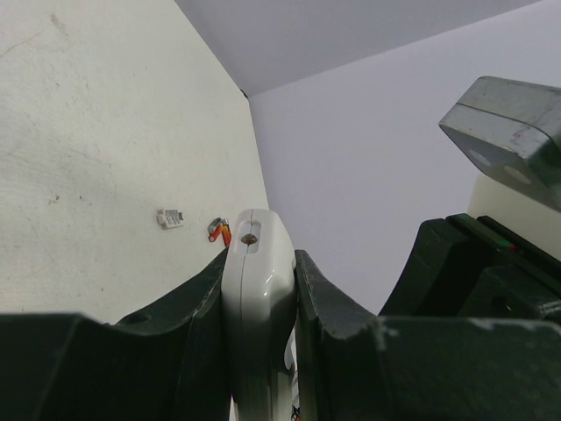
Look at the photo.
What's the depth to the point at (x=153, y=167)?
412 mm

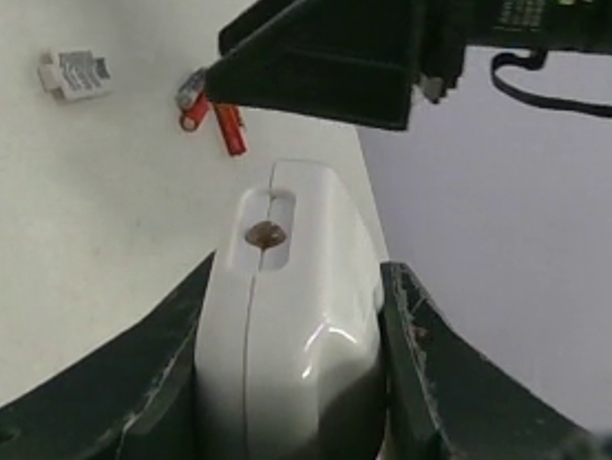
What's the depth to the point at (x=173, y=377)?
94 mm

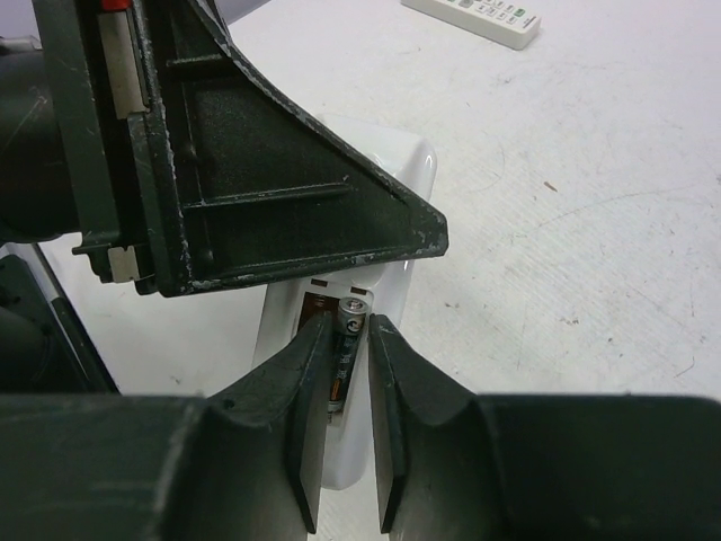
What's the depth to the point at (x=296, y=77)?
444 mm

